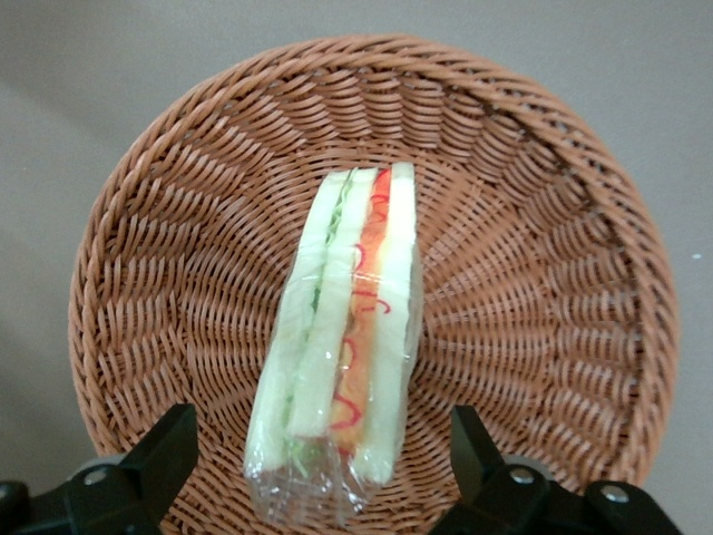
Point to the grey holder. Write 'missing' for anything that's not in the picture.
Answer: missing
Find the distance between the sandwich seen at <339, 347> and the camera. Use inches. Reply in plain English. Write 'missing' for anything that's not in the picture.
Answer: Estimated at 6.0 inches.
